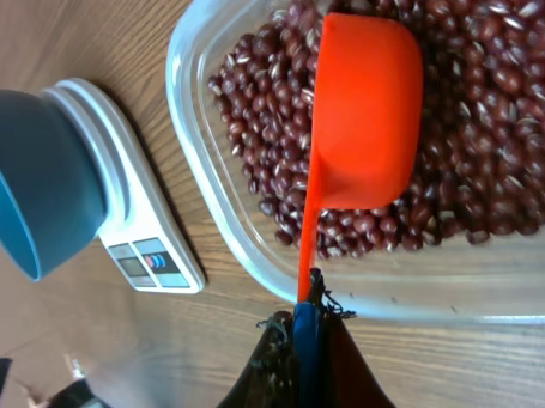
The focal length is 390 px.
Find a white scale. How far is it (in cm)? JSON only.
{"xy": [141, 236], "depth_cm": 35.5}
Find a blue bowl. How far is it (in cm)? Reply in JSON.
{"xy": [18, 152], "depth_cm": 26.6}
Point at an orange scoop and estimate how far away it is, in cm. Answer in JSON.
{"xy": [367, 104], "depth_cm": 10.3}
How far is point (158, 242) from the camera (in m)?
0.339
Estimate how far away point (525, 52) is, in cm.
10.8
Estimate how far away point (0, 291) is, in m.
0.920
